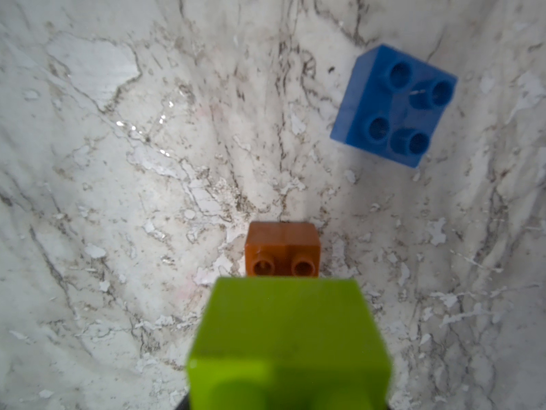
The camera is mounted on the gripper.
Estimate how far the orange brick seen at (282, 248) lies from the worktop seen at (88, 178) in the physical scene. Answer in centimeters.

Approx. 8.8 centimetres

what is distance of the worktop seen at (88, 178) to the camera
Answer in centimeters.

Approx. 9.9 centimetres

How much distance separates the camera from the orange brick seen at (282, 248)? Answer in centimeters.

Approx. 9.7 centimetres

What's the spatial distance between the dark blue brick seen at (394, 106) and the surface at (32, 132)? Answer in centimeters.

Approx. 14.0 centimetres

